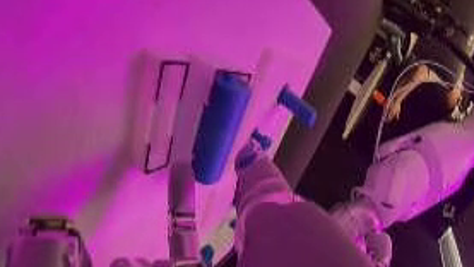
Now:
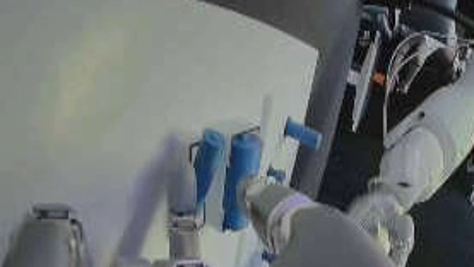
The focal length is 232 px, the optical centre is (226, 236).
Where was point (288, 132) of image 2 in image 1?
[282, 99]
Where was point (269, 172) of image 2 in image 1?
[254, 134]
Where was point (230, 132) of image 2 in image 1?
[214, 64]
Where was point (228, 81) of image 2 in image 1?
[228, 11]
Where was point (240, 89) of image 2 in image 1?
[239, 27]
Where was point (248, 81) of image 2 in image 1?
[251, 23]
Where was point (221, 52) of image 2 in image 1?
out of view
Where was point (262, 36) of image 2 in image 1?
out of view
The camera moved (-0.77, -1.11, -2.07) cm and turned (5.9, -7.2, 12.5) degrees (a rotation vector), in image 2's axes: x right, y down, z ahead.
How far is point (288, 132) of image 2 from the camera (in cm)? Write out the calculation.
Same point in image 1: (282, 99)
Lens distortion: too large to triangulate
Depth by eye ≈ 24.6 cm
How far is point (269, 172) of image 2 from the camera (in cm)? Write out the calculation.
Same point in image 1: (254, 134)
Lens distortion: too large to triangulate
Depth by eye ≈ 25.2 cm
